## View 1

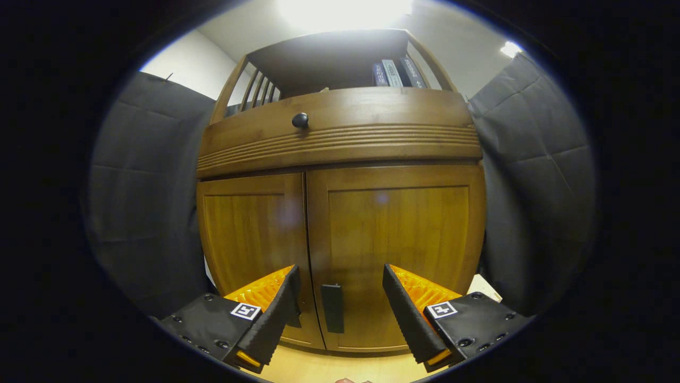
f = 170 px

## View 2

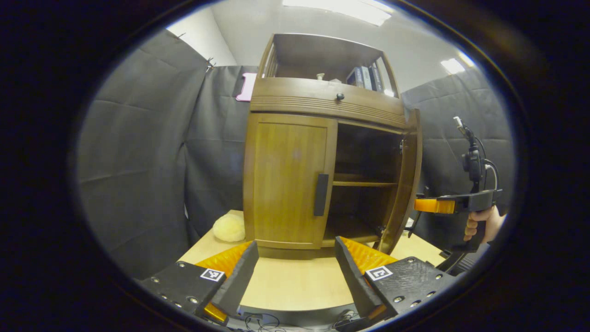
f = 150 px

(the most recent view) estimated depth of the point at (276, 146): 18 inches
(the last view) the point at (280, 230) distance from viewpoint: 19 inches
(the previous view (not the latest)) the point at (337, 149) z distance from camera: 9 inches
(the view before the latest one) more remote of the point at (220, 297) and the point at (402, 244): The point at (402, 244)
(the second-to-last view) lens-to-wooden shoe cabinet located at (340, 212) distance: 9 inches
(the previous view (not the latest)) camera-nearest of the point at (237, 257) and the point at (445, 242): The point at (445, 242)
